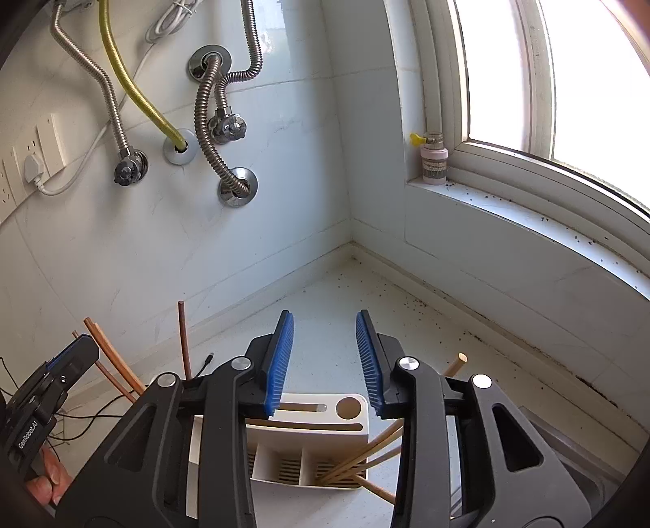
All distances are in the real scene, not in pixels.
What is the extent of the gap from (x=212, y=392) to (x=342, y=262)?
0.52 metres

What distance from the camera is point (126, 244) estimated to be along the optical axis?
0.960ft

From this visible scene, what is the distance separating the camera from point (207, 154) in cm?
25.3

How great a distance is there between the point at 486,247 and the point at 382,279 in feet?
0.81

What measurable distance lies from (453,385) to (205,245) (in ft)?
1.30

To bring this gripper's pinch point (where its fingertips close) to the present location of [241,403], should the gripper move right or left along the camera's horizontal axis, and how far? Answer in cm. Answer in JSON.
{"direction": "left", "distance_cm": 2.5}

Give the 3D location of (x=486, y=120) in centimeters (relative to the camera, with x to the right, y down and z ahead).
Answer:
(25.6, -21.4, 28.2)

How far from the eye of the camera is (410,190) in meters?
0.37

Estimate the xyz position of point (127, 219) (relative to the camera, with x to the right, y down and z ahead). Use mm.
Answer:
(-288, -56, 281)

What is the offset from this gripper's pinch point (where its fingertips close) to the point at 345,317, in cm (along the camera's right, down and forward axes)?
(4.0, 7.3, 31.7)

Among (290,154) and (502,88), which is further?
(290,154)

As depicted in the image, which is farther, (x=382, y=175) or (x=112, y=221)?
(x=382, y=175)

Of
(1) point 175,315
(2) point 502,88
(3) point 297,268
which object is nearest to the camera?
(2) point 502,88

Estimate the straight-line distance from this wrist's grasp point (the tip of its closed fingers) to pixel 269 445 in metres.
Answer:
0.16

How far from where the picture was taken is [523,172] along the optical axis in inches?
9.83

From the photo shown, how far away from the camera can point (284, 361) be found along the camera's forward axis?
3.52 inches

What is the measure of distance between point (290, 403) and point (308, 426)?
0.02 meters

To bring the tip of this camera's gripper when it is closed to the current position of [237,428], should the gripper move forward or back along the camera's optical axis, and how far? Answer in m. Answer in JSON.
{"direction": "back", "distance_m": 0.080}

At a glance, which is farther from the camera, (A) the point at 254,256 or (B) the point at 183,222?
(A) the point at 254,256

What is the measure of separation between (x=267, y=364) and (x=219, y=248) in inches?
14.19

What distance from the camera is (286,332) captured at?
10.0cm

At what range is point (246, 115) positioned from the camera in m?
0.32

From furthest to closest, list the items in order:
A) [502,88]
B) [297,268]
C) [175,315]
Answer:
[297,268] > [175,315] > [502,88]

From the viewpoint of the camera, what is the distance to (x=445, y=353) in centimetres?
34.3

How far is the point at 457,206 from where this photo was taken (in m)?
0.31

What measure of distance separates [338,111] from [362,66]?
10.9cm

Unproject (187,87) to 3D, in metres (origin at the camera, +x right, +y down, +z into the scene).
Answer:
(-0.190, -0.239, 0.252)
